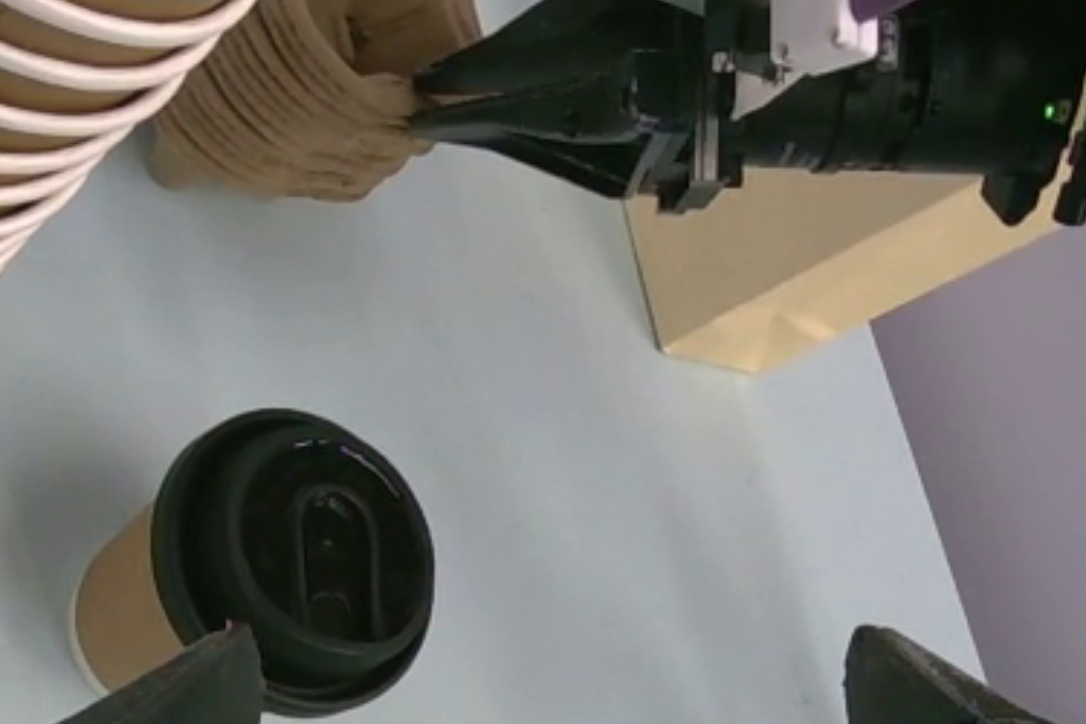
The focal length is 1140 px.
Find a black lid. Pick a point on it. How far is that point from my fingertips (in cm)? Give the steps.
Where the fingertips would meet: at (546, 656), depth ≈ 14.9 cm
Black lid: at (291, 534), depth ≈ 31.3 cm
Forward = object depth - fingertip depth = 31.3 - 14.9 = 16.4 cm
Right of the fingertips ≈ -7.3 cm
Down from the fingertips ≈ -1.4 cm
Straight-line distance = sqrt(forward^2 + right^2 + down^2) = sqrt(16.4^2 + (-7.3)^2 + (-1.4)^2) = 18.0 cm
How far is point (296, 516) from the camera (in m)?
0.32
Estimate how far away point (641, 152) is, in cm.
37.6
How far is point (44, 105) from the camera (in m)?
0.20
